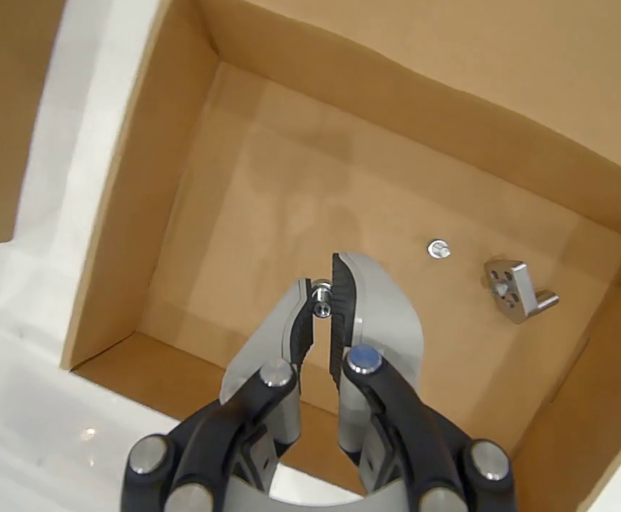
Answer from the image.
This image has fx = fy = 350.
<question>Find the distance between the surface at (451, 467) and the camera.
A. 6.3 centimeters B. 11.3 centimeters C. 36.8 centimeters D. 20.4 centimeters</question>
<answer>A.</answer>
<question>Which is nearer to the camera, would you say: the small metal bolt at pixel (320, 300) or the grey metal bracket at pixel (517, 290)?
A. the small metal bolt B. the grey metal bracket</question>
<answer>A.</answer>
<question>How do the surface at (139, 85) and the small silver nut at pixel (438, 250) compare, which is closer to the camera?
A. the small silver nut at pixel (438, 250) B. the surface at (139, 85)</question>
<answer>B.</answer>
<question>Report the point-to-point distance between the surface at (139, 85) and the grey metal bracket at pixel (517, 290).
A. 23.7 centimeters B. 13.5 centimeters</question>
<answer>A.</answer>
